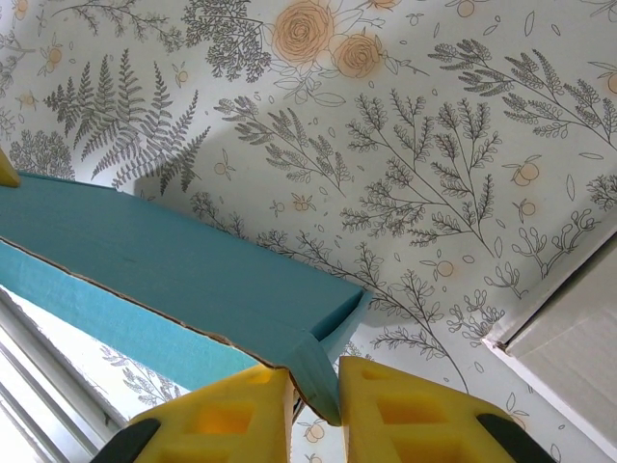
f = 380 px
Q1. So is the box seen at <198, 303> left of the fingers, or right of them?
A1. left

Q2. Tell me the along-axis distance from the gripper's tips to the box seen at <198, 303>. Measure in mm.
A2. around 26 mm

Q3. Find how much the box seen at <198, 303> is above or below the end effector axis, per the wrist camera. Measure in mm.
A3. up by 3 mm

